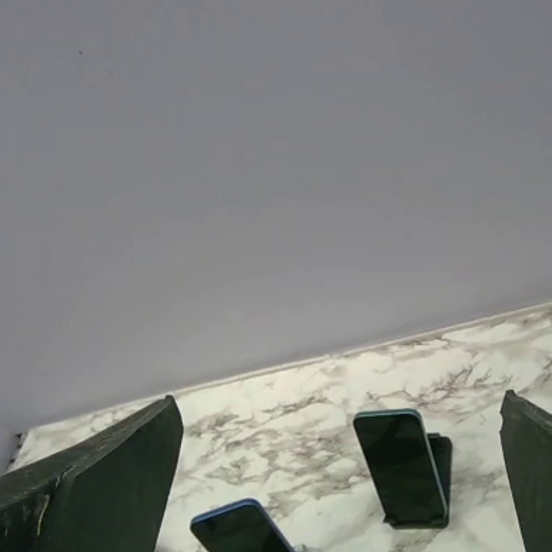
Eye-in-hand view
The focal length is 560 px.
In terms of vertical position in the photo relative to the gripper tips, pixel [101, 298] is further up.
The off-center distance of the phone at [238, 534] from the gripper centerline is 4.3 inches to the left.
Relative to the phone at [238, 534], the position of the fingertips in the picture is higher.
